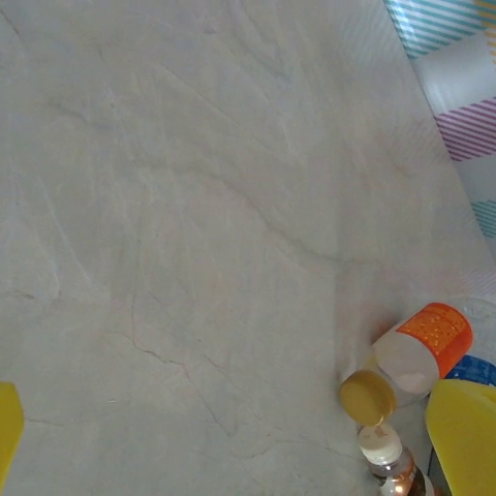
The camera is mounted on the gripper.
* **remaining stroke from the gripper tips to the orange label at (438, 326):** 22.5 cm
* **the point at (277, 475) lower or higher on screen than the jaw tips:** Lower
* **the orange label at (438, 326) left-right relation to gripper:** Right
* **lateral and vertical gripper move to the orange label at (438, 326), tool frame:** 19.5 cm right, then 14.7 cm down
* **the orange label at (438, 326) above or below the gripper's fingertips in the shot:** Above
